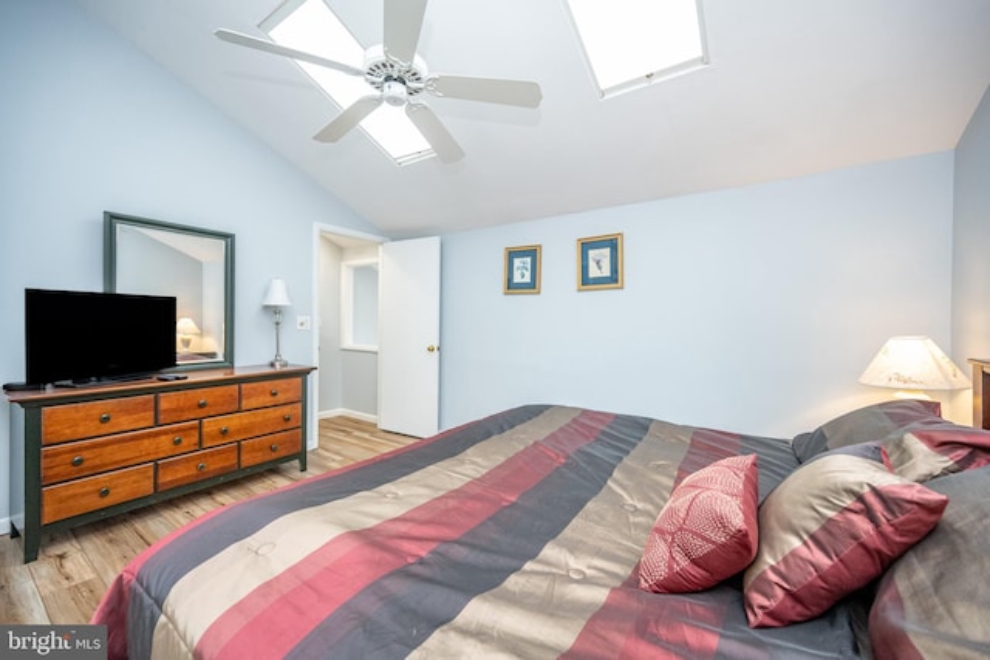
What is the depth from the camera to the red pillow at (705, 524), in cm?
81.8
